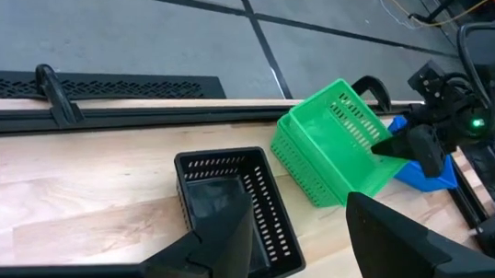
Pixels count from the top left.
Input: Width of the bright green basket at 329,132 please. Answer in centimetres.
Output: 15.9 centimetres
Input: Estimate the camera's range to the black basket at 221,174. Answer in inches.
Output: 15.3 inches
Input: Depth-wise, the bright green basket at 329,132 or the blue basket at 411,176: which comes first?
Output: The bright green basket
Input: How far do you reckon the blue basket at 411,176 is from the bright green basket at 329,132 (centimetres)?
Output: 21.1 centimetres
